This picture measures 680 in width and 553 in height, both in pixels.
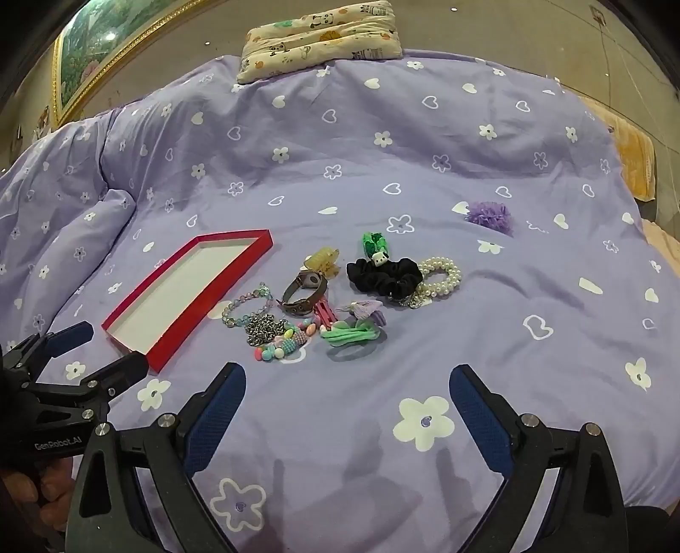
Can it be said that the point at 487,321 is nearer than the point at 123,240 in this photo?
Yes

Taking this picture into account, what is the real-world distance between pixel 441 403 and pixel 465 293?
137 mm

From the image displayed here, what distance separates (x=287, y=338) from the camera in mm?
244

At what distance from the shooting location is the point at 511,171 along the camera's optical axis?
0.446m

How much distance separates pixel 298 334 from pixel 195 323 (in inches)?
5.97

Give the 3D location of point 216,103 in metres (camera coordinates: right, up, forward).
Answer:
(-0.337, 0.492, 0.488)

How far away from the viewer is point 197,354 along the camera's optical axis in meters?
0.252

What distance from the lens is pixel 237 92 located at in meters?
0.490

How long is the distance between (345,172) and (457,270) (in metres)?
0.377

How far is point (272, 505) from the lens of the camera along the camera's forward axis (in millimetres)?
122

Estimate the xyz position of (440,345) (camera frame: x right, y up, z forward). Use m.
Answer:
(0.082, -0.047, 0.215)

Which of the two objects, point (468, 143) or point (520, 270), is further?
point (468, 143)

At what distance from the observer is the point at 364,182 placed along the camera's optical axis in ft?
1.700

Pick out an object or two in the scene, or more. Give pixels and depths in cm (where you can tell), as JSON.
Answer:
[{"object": "brown watch", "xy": [304, 293]}, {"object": "purple scrunchie", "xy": [488, 215], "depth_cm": 34.6}, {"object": "glass bead bracelet", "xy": [244, 304]}, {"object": "empty red box lid", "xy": [259, 249], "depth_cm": 39.9}, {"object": "orange cloth", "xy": [633, 157]}, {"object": "metal chain", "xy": [266, 329]}]

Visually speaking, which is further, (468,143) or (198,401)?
(468,143)

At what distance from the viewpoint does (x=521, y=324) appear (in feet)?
0.698

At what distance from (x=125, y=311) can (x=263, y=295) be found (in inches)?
11.47

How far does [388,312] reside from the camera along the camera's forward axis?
0.265 metres
